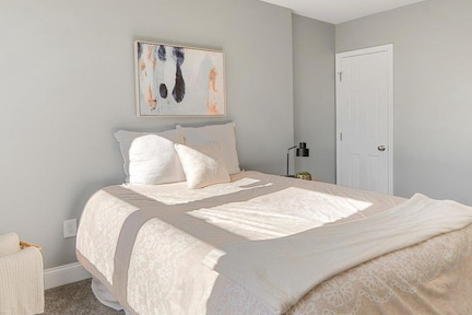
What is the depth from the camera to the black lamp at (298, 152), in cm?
421.1
